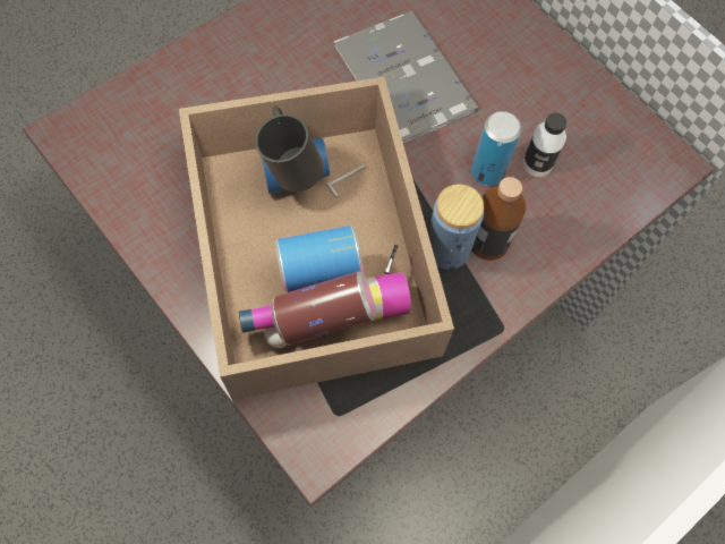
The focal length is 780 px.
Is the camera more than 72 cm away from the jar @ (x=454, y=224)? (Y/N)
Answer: Y
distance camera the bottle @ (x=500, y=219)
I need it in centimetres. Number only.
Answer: 105.4
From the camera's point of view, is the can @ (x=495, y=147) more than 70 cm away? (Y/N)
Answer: Y
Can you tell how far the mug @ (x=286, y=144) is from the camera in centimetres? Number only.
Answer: 111.7
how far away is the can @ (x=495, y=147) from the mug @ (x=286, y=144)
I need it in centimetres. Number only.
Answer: 30.0
